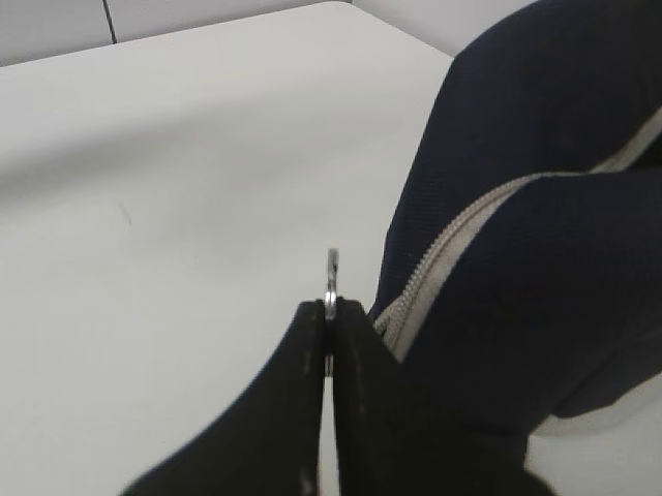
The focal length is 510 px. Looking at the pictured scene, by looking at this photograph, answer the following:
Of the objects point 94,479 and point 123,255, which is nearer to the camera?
point 94,479

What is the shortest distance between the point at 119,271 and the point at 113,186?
0.328ft

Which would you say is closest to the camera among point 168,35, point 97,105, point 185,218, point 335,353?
point 335,353

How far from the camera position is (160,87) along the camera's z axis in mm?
553

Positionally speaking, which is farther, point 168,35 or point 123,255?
point 168,35

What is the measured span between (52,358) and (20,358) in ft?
0.06

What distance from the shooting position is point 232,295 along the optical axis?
0.33 m

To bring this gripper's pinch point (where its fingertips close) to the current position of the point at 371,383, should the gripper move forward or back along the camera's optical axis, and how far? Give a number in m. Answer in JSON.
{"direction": "back", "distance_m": 0.039}

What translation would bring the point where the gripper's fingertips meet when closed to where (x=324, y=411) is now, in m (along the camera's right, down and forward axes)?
(-0.001, 0.011, -0.019)

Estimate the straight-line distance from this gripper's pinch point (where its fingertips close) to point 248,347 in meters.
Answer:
0.19

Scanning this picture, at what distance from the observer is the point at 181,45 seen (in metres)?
0.64

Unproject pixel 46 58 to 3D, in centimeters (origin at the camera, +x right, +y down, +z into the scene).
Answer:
(-33.6, -20.0, 59.9)

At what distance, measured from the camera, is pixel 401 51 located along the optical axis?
0.64 m

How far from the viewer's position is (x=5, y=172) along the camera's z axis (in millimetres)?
432

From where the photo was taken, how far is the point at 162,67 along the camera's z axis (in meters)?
0.59

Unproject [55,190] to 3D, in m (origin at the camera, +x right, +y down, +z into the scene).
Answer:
(-0.225, -0.031, 0.413)

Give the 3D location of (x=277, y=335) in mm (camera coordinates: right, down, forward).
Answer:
(-34, 65, 310)

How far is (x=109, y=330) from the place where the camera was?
0.31m

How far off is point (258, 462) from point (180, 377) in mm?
246

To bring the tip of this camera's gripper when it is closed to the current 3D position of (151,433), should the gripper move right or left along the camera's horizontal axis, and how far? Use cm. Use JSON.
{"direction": "left", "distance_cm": 9.3}

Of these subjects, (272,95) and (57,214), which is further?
(272,95)

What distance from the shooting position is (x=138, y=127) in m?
0.49

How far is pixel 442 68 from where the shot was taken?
1.966ft

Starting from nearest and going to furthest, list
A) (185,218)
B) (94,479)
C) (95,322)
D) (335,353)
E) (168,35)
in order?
(335,353)
(94,479)
(95,322)
(185,218)
(168,35)

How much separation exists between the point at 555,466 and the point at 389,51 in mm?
513

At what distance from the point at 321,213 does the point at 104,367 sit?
184 mm

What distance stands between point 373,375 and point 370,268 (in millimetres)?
268
